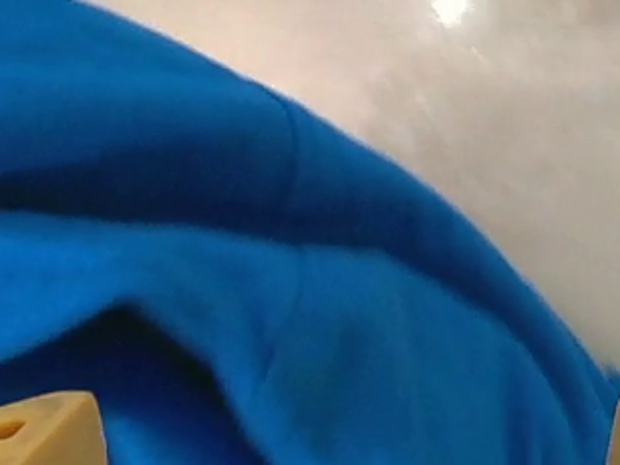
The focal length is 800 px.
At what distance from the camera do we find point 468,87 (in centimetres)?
36.7

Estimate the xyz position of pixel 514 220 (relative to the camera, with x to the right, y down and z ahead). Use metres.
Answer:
(0.087, -0.005, 0.335)

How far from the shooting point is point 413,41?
0.393m

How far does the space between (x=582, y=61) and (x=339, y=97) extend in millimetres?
129

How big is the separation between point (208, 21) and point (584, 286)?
29.5cm

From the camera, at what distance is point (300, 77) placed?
43.1cm

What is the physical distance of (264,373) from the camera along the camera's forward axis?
141mm

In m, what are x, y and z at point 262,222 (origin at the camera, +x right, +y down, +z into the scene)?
(-0.010, -0.002, 0.171)

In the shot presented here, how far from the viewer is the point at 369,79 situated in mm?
403

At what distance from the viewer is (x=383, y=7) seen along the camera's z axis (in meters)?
0.412

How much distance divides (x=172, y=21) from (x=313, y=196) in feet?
1.233

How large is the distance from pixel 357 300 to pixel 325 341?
0.012m

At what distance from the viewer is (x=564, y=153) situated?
0.329 metres

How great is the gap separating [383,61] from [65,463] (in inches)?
13.32

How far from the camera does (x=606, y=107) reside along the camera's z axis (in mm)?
323

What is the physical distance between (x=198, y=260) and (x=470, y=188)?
229 millimetres

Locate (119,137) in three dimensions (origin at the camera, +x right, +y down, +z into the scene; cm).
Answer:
(-3.6, -1.8, 15.2)

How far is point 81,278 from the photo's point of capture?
0.431ft
